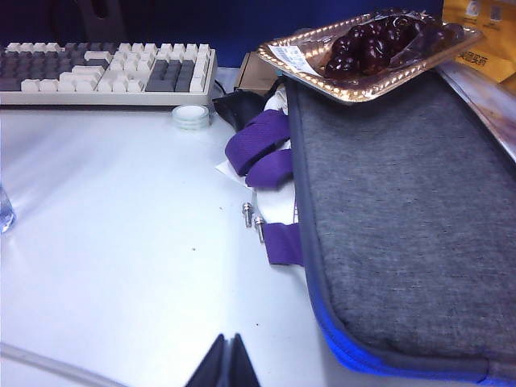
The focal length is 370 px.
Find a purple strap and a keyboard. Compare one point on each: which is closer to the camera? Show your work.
Purple strap: at (282, 238), depth ≈ 28.2 cm
Keyboard: at (127, 74), depth ≈ 51.4 cm
Compare the depths: 28.2 < 51.4
Closer to the camera: purple strap
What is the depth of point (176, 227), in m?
0.320
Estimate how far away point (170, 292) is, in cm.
26.4
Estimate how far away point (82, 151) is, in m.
0.421
